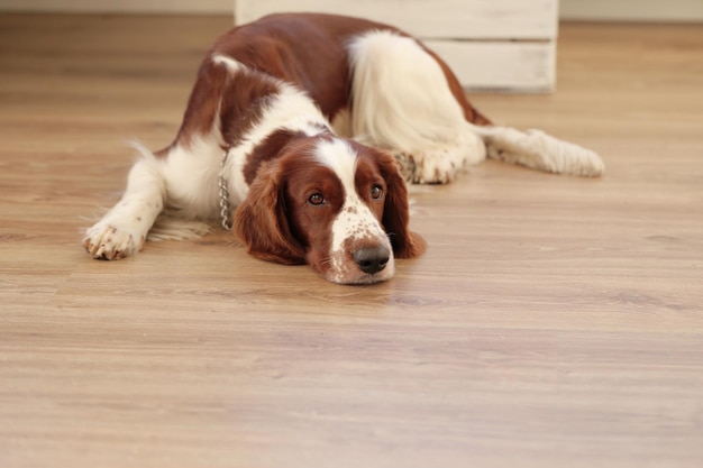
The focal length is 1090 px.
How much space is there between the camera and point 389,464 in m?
1.55

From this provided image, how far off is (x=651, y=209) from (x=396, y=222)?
751 millimetres

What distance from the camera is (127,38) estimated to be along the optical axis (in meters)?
5.05

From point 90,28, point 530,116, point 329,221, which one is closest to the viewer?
point 329,221

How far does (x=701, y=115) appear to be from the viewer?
3.70 metres

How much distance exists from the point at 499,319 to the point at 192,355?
583mm

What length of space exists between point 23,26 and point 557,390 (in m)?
4.13

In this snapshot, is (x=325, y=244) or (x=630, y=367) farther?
(x=325, y=244)

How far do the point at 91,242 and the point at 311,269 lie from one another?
1.59ft

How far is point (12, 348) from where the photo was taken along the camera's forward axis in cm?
191

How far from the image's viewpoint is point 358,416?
1684mm

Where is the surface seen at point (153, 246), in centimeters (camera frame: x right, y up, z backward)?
(-45, -3, -245)

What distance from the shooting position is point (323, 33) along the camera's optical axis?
10.0 feet

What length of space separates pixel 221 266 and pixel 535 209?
86cm

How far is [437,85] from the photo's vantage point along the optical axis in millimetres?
3162

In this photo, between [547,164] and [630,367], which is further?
[547,164]

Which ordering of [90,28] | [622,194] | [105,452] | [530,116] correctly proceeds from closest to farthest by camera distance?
[105,452] → [622,194] → [530,116] → [90,28]

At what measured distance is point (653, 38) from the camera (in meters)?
5.09

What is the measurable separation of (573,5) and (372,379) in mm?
4210

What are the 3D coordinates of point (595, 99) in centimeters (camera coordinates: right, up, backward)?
(89, 49, -395)

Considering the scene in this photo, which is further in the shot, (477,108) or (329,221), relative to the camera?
(477,108)

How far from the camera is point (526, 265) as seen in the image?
235 centimetres

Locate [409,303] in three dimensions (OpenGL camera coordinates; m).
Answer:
(0.11, -0.14, -2.13)
